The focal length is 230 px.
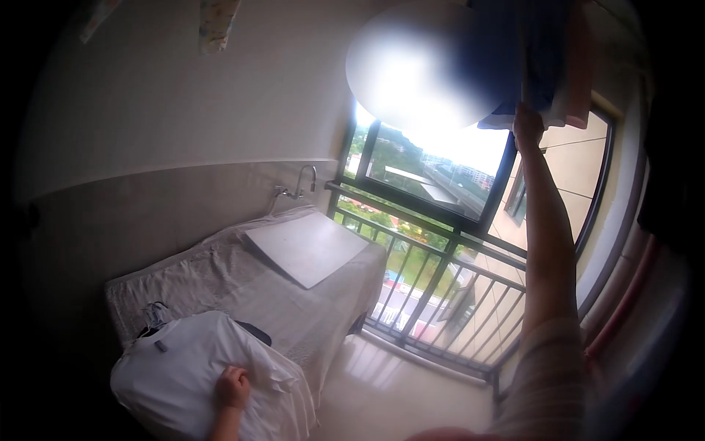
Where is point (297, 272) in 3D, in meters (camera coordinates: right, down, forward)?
(-0.230, 0.229, 0.836)

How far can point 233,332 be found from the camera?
455mm

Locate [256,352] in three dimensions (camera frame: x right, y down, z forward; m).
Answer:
(-0.243, 0.340, 0.435)

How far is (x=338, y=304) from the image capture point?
2.374 ft

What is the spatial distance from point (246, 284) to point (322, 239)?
498mm

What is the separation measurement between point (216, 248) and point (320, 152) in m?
0.849

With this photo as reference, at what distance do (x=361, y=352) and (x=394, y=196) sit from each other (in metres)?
1.287

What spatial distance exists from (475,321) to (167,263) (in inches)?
127.70

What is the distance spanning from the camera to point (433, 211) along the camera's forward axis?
1428mm

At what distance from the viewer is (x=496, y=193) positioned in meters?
1.140

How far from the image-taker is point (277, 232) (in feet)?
3.328

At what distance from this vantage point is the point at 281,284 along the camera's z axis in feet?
2.447

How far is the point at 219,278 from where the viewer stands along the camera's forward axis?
66.0 cm

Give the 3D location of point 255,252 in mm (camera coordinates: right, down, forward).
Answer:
(-409, 160, 842)

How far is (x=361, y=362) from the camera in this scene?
5.456 feet

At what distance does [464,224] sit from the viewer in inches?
52.15
